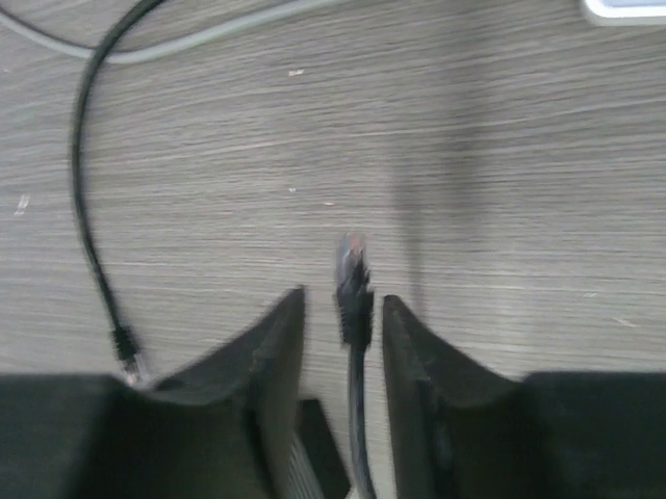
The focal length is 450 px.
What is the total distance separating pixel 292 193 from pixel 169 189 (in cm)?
8.6

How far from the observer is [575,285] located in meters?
0.188

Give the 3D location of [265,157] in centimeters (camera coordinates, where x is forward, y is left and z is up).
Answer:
(23.7, 3.5, 4.8)

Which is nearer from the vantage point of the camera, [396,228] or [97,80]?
[396,228]

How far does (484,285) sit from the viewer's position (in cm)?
20.6

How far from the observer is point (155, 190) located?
0.278 metres

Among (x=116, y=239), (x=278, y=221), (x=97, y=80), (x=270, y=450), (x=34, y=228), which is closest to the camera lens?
(x=270, y=450)

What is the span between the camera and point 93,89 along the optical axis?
0.904 ft

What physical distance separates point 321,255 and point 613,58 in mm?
154

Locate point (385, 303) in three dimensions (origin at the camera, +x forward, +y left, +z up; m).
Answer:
(0.129, -0.015, -0.015)

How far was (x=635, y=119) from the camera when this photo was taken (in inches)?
6.39

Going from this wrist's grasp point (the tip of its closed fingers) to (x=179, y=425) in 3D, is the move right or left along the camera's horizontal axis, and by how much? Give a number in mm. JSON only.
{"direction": "left", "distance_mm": 18}

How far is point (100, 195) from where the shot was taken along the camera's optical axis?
301mm

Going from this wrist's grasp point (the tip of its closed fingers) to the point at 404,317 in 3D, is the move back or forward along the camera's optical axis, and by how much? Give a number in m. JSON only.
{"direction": "back", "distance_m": 0.034}

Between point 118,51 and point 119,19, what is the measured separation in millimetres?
17

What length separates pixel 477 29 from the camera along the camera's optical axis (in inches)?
6.97

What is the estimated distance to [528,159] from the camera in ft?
0.599

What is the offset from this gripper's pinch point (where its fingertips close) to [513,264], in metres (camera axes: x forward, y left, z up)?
(0.048, -0.078, 0.011)

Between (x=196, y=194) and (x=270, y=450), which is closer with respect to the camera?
(x=270, y=450)

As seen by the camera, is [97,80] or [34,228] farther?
[34,228]

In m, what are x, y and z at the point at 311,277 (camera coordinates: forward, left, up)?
(0.247, 0.011, -0.015)

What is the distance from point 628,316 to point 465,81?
0.393 ft

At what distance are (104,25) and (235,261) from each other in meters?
0.152

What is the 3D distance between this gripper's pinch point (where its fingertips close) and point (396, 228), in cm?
7.8

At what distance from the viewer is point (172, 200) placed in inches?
10.81

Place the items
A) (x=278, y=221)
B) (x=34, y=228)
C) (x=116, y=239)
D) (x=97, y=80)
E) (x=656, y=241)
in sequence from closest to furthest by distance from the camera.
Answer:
(x=656, y=241), (x=278, y=221), (x=97, y=80), (x=116, y=239), (x=34, y=228)

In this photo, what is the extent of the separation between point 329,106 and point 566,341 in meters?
0.154
